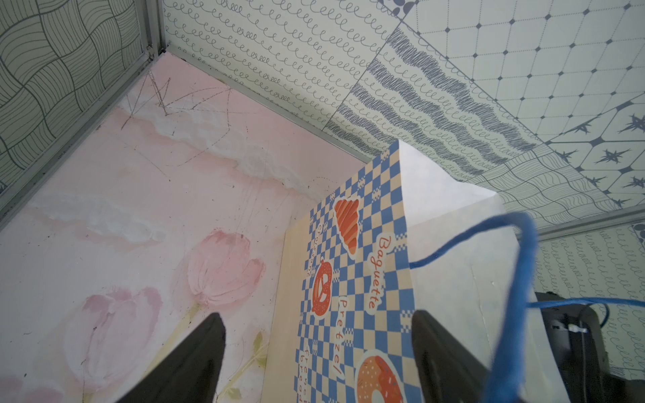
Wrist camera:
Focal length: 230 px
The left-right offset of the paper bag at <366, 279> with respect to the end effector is 4.0 cm to the right.
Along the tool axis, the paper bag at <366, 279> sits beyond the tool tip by 7.6 cm.
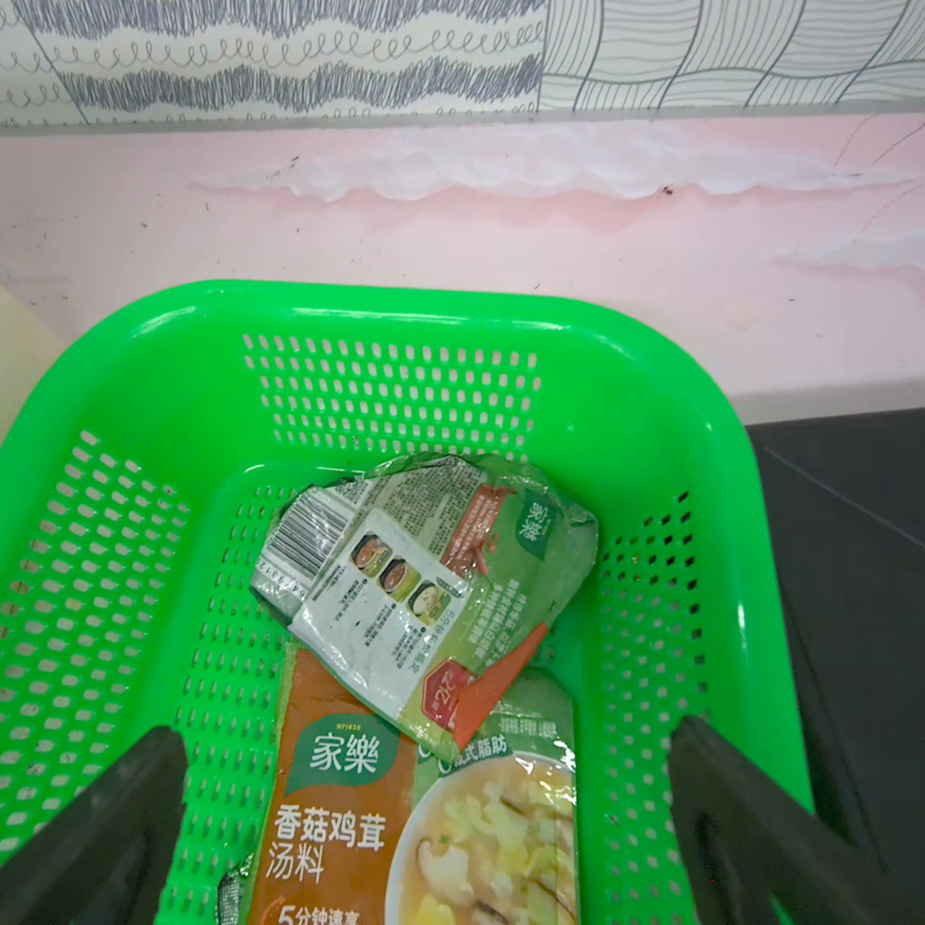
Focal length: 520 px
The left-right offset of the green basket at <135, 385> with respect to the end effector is 12.3 cm to the left.
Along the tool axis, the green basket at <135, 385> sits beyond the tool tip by 14.7 cm.
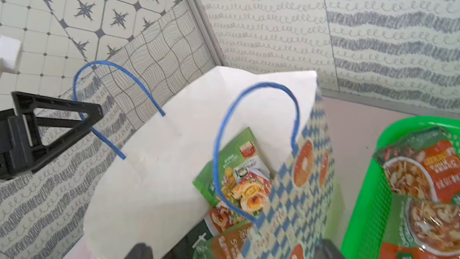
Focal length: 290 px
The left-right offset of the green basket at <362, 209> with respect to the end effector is 17.4 cm to the right.
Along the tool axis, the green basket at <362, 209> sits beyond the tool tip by 21.7 cm.
